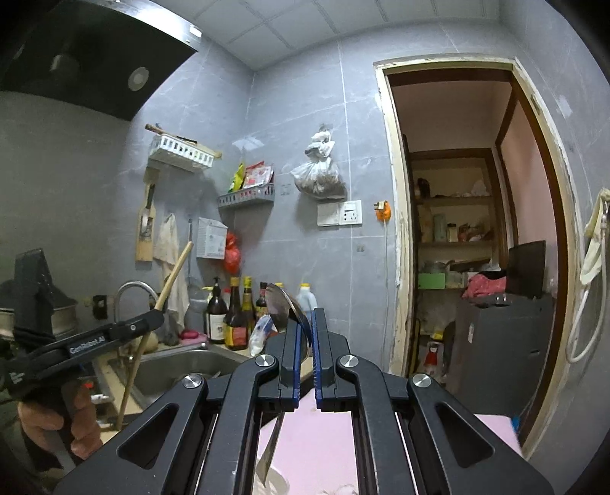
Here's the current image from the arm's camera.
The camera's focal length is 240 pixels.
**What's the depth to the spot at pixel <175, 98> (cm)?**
75.3 centimetres, roughly.

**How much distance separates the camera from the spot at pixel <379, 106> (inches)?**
Its depth is about 30.3 inches.

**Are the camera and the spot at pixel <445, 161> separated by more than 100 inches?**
no

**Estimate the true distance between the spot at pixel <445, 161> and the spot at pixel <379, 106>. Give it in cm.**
They're about 137.8 centimetres apart.

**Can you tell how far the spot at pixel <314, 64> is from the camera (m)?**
I'd say 0.943 metres.

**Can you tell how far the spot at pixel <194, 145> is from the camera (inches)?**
Approximately 29.4 inches.

